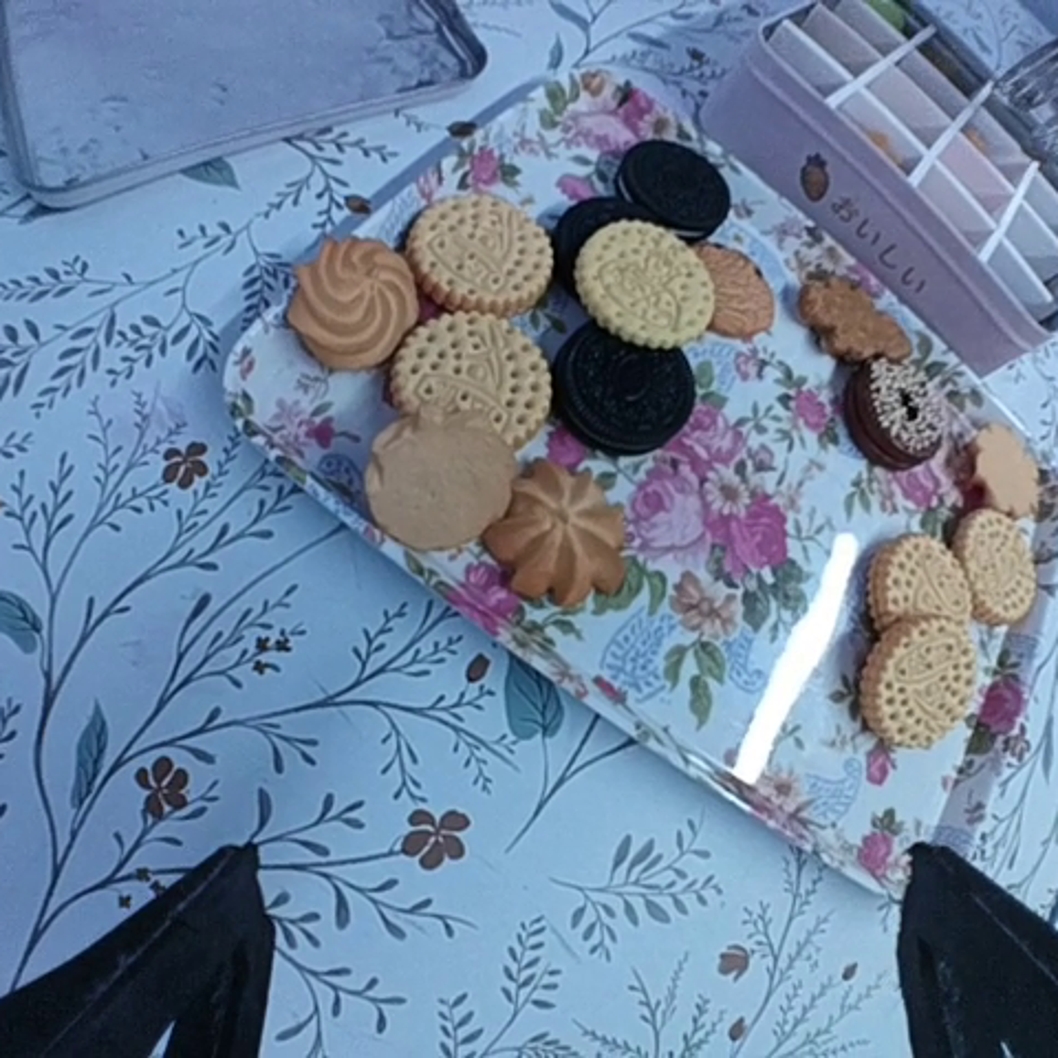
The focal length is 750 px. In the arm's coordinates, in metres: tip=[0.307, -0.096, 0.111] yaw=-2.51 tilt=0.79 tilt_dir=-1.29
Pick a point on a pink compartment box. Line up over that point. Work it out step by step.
Pink compartment box: at (937, 137)
Spot straight below the gripper: (452, 815)
Offset right in the picture ≈ 0.202 m
Offset up in the picture ≈ 0.283 m
Picture right, in the arm's axes = (cos(yaw), sin(yaw)) = (cos(-2.51), sin(-2.51)) = (-0.807, -0.590)
Picture up, in the arm's axes = (-sin(yaw), cos(yaw)) = (0.590, -0.807)
Move = offset right × picture right + offset up × picture up = 0.202 × (-0.807, -0.590) + 0.283 × (0.590, -0.807) = (0.004, -0.348) m
Goal = tip + move = (0.307, -0.096) + (0.004, -0.348) = (0.311, -0.444) m
Length of the move = √(0.004² + (-0.348)²) = 0.348 m
Lined up before the move (within 0.02 m)? 0.348 ≥ 0.02, so no
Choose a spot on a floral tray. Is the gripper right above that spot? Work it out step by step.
Floral tray: at (728, 651)
Spot straight below the gripper: (452, 815)
Offset right in the picture ≈ 0.085 m
Offset up in the picture ≈ 0.049 m
Picture right, in the arm's axes = (cos(yaw), sin(yaw)) = (cos(-2.51), sin(-2.51)) = (-0.807, -0.590)
Picture up, in the arm's axes = (-sin(yaw), cos(yaw)) = (0.590, -0.807)
Move = offset right × picture right + offset up × picture up = 0.085 × (-0.807, -0.590) + 0.049 × (0.590, -0.807) = (-0.040, -0.090) m
Goal = tip + move = (0.307, -0.096) + (-0.040, -0.090) = (0.267, -0.186) m
Length of the move = √((-0.040)² + (-0.090)²) = 0.098 m
Lined up (within 0.02 m)? 0.098 ≥ 0.02, so no
